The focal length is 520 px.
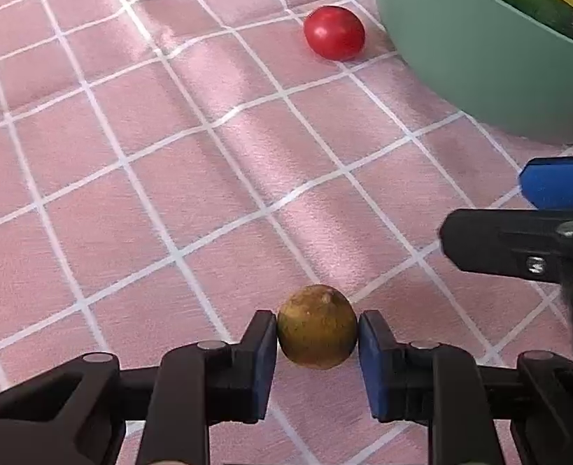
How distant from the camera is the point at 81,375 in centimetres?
8.8

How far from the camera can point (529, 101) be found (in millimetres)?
190

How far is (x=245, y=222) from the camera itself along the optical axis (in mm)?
197

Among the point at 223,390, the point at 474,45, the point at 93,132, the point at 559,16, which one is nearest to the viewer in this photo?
the point at 223,390

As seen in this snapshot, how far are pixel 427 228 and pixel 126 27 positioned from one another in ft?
0.58

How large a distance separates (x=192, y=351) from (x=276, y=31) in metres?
0.19

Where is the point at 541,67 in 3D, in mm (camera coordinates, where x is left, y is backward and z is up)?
(-94, -169, 60)

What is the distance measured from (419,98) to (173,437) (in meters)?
0.21

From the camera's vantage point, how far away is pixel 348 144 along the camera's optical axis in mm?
221

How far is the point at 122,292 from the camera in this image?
178 mm

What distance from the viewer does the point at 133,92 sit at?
0.22 metres

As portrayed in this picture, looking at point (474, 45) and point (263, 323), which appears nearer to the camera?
point (263, 323)

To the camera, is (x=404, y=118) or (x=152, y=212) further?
(x=404, y=118)

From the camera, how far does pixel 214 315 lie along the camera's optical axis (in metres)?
0.18

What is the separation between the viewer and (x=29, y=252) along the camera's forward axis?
0.589 ft

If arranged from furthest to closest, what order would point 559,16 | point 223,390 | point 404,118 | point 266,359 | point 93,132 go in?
point 404,118
point 93,132
point 559,16
point 266,359
point 223,390

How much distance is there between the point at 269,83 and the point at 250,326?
0.436 feet

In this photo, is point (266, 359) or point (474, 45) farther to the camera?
point (474, 45)

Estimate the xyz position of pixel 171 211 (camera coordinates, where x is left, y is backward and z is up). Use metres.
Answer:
(0.044, -0.196, 0.008)

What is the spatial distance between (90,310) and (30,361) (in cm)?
2.9

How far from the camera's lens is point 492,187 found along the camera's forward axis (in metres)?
0.22

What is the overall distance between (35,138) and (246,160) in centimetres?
9.3

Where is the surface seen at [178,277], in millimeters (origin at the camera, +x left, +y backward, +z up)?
(39, -184, -16)
